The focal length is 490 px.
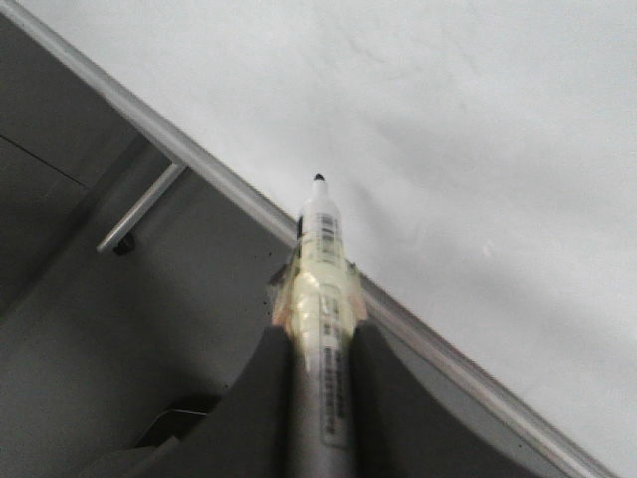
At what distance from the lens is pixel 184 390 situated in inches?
44.27

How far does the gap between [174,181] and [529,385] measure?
1.16 metres

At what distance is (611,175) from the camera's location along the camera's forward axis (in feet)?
0.52

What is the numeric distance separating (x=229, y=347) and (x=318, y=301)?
107.8 cm

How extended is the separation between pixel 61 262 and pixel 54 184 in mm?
245

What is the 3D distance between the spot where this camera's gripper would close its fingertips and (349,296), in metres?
0.02

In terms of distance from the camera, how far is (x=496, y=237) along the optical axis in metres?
0.20

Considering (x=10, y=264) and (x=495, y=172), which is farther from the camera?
(x=10, y=264)

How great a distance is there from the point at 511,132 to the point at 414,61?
0.146ft

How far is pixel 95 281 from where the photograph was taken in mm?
1237

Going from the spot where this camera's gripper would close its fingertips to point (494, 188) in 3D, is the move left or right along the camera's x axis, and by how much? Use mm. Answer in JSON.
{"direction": "right", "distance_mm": 65}

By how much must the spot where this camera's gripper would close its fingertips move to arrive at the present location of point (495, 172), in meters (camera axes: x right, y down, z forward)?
(0.064, -0.053, 0.067)

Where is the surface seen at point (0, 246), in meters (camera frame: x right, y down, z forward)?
(-0.723, 0.040, 1.104)

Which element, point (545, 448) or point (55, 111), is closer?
point (545, 448)

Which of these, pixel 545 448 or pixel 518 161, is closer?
pixel 518 161

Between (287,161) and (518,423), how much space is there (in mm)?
175

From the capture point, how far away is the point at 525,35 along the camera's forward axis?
0.505 ft

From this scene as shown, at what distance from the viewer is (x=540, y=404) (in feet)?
0.76

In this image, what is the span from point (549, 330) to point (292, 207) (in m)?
0.14

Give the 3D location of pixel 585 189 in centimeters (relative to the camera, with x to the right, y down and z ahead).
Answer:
(8.9, -1.3, 16.6)

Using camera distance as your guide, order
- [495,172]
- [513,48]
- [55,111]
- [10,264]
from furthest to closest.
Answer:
[10,264], [55,111], [495,172], [513,48]

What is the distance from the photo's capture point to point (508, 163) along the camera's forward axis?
179mm

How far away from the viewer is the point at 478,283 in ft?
0.71

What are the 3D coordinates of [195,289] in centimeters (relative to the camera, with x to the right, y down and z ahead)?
(-30.9, 14.8, 118.7)

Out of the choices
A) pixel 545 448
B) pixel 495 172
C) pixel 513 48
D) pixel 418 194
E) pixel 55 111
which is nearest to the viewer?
pixel 513 48

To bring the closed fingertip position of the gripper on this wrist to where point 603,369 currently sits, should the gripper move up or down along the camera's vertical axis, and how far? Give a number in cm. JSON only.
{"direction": "down", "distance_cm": 2.5}

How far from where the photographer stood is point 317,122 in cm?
23.1
